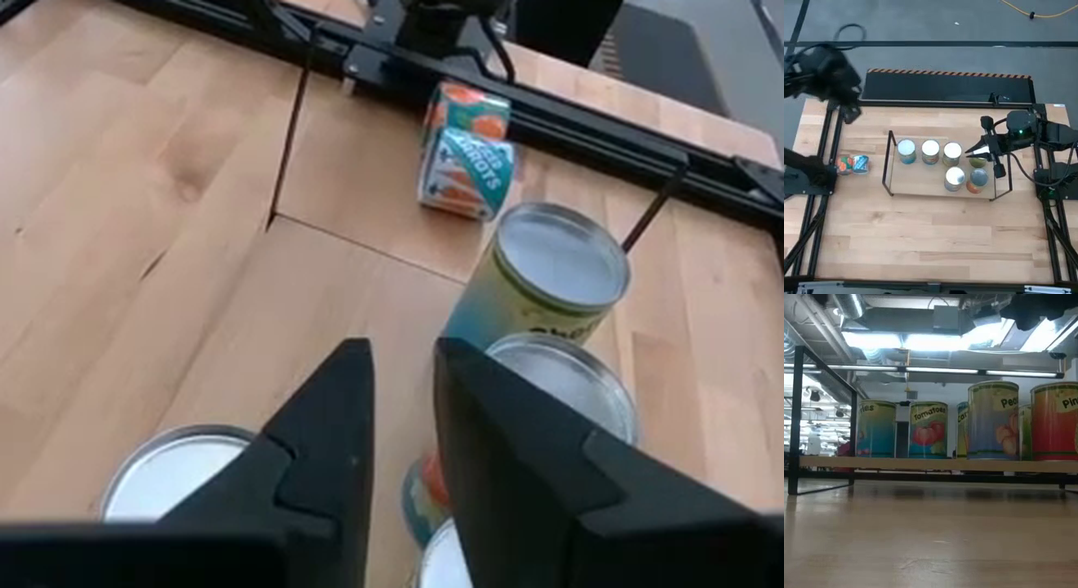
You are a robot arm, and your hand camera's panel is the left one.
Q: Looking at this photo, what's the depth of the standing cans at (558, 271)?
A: 33.8 cm.
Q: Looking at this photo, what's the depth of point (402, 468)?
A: 35.3 cm.
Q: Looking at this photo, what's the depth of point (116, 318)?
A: 41.0 cm.
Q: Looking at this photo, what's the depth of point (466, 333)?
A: 38.3 cm.
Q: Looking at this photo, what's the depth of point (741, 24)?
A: 349.3 cm.
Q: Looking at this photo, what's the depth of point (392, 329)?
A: 41.1 cm.
